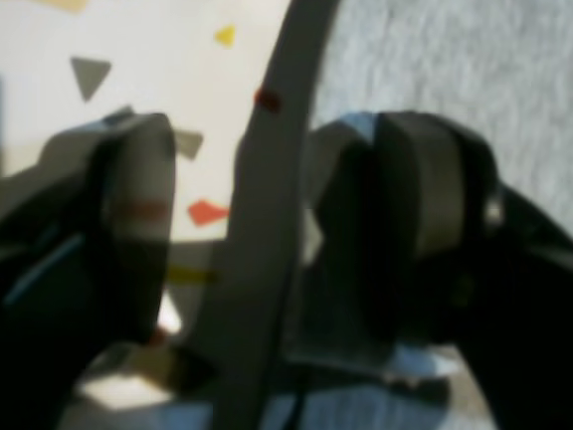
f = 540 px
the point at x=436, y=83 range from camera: 13.6 cm
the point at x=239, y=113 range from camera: 12.2 cm
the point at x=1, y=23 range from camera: 10.8 cm
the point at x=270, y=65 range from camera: 12.6 cm
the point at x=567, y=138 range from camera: 14.9 cm
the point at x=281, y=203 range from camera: 12.3 cm
